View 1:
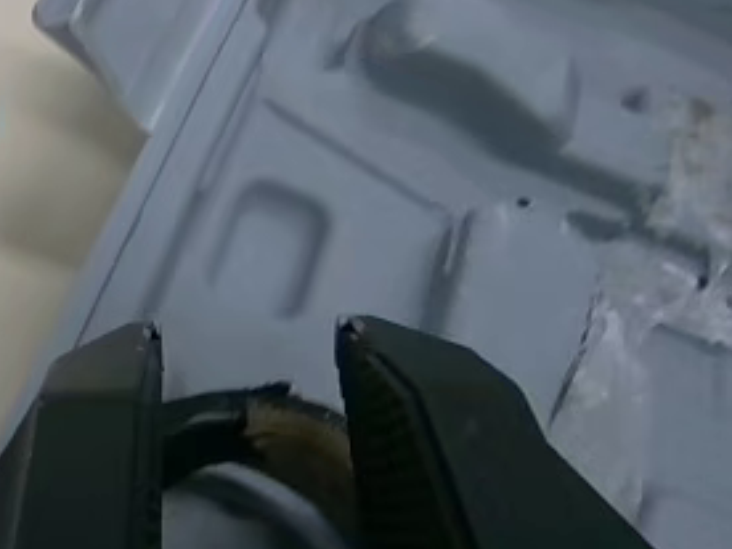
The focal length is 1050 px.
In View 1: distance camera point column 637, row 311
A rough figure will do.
0.15 meters
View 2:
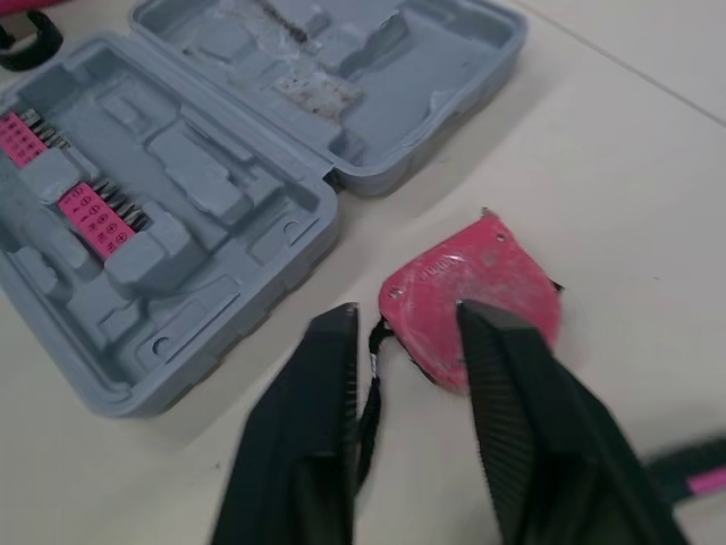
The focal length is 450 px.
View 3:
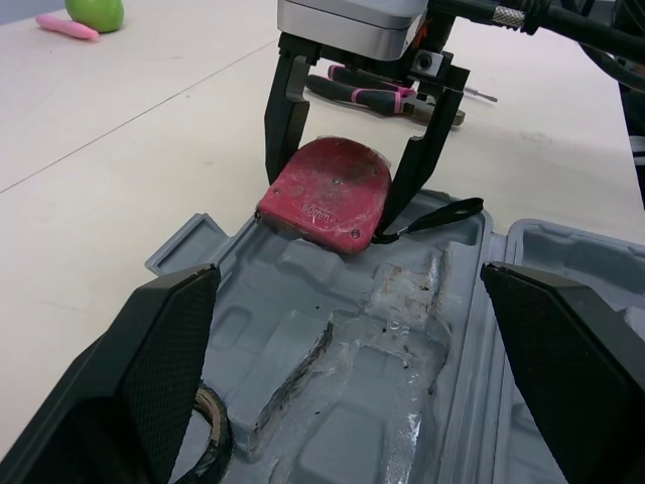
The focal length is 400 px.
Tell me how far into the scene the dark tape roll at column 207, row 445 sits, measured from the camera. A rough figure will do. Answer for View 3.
0.13 meters
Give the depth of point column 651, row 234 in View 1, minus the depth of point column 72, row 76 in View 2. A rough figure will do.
-0.09 meters
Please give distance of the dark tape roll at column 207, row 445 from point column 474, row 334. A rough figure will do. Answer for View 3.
0.11 meters
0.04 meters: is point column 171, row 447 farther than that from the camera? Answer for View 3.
yep
